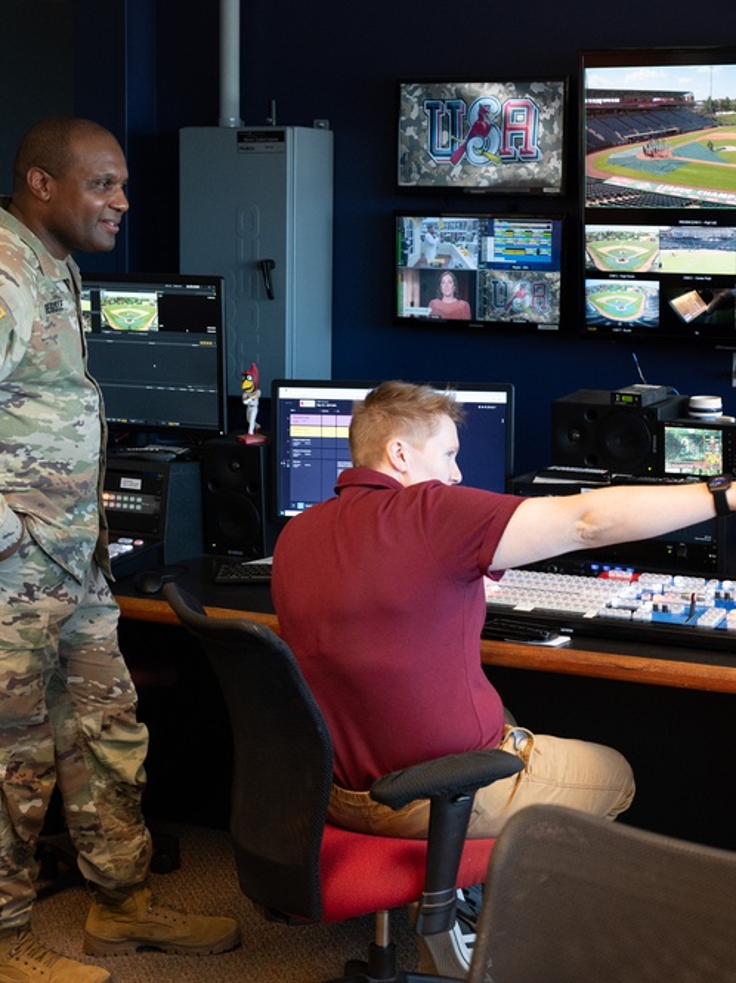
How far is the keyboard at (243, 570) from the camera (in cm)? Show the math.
Edges: (216, 572), (271, 570)
Real span ≈ 12.6 cm
Span in pixels = √((271 − 216)² + (572 − 570)²) = 55 px
Focal length ≈ 1570 px
Depth = focal length × real span / span in pixels = 1570 × 12.6 / 55 = 359.7 cm
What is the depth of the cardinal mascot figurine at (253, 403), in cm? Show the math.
Edges: (249, 365), (256, 443)
Real span ≈ 20.3 cm
Span in pixels = √((256 − 249)² + (443 − 365)²) = 78 px
Depth = focal length × real span / span in pixels = 1570 × 20.3 / 78 = 408.6 cm
